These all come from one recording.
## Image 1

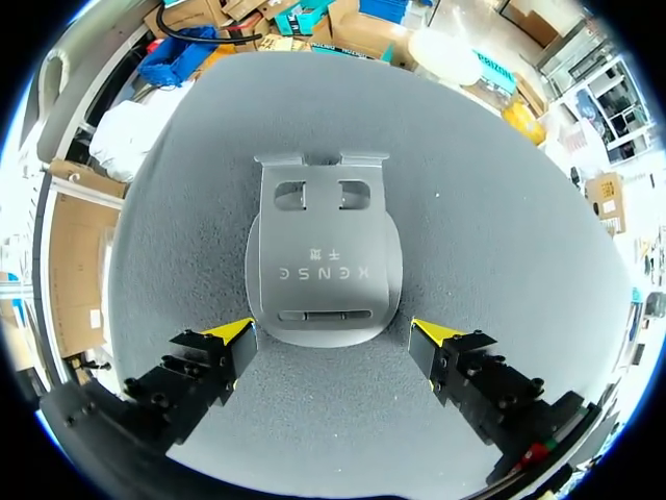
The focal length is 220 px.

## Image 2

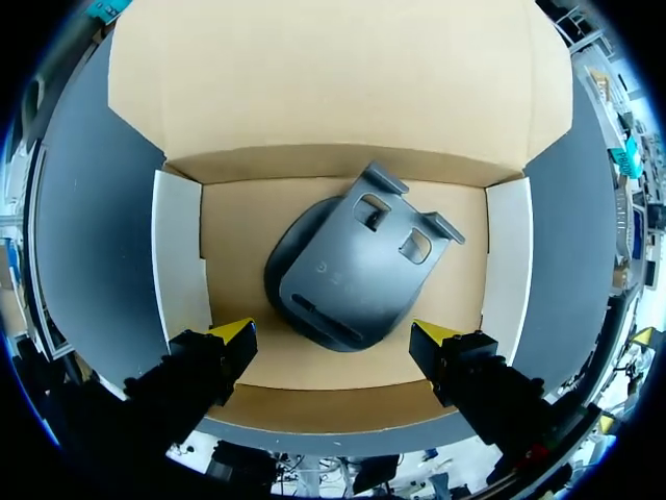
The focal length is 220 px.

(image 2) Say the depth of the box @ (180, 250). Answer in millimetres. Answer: The range from the camera to the box @ (180, 250) is 99 millimetres.
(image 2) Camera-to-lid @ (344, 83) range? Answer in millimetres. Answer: In camera coordinates, the lid @ (344, 83) has a depth of 64 millimetres.
